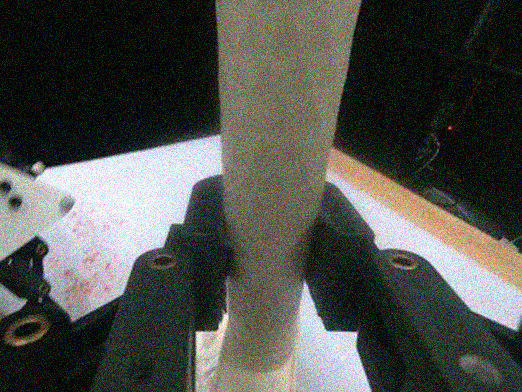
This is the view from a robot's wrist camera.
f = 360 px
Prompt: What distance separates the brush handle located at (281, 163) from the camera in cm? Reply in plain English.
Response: The distance from the camera to the brush handle located at (281, 163) comes out to 7.2 centimetres.

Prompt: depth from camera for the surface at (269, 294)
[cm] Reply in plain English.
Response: Relative to the camera, the surface at (269, 294) sits at a depth of 9.7 centimetres.

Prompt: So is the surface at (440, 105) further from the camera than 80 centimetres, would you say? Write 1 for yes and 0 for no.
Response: 1

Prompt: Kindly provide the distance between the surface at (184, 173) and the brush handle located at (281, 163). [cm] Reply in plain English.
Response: Measured point to point, the surface at (184, 173) and the brush handle located at (281, 163) are 35.5 centimetres apart.

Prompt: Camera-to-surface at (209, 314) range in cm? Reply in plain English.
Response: Along the camera's viewing axis, the surface at (209, 314) is 8.1 centimetres out.

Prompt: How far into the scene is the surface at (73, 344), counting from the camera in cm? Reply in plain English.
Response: The distance from the camera to the surface at (73, 344) is 6.1 centimetres.

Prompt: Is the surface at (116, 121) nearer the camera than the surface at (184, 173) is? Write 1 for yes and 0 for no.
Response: 0

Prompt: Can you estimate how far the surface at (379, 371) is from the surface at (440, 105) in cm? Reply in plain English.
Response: Going straight from the surface at (440, 105) to the surface at (379, 371) covers 185.0 centimetres.

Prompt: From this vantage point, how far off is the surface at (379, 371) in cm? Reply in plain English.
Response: The surface at (379, 371) lies at roughly 7.2 centimetres from the camera.

